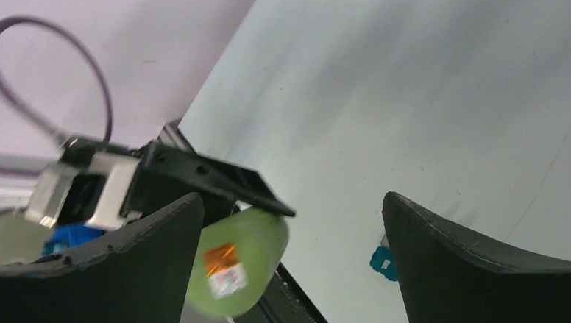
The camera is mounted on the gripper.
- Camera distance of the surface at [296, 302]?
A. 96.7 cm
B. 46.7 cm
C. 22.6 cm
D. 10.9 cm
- B. 46.7 cm
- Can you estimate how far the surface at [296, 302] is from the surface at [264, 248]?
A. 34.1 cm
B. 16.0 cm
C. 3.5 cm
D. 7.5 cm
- A. 34.1 cm
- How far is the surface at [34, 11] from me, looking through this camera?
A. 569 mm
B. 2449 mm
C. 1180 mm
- A. 569 mm
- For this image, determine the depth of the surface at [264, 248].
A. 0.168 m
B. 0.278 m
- A. 0.168 m
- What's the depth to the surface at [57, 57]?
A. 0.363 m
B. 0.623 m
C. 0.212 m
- B. 0.623 m
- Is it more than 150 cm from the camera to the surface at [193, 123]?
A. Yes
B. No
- B. No
